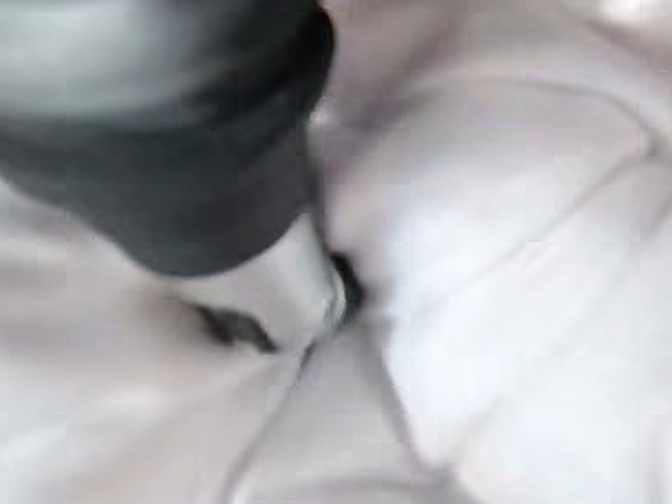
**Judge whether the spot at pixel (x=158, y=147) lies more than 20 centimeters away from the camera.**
no

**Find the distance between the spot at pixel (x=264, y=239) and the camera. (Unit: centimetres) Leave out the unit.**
8.5

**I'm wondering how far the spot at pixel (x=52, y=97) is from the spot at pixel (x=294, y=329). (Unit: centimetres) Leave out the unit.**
4.4

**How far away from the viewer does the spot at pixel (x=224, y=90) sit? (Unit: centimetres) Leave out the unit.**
7.0

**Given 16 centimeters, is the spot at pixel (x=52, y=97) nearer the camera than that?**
yes

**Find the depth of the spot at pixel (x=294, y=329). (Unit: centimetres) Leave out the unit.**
8.7

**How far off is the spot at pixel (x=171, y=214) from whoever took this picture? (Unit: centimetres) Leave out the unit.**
8.5

